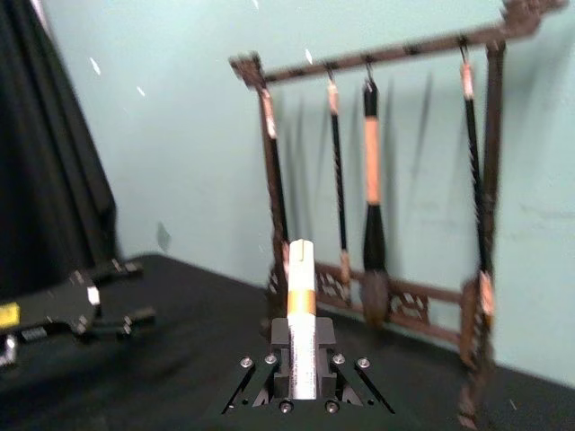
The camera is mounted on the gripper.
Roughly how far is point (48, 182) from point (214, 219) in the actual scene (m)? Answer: approximately 0.496 m
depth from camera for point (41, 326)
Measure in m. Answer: approximately 0.340 m
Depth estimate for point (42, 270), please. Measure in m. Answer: approximately 0.909 m
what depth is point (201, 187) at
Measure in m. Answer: approximately 0.675 m
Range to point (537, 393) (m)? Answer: approximately 0.343 m
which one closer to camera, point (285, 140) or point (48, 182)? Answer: point (285, 140)
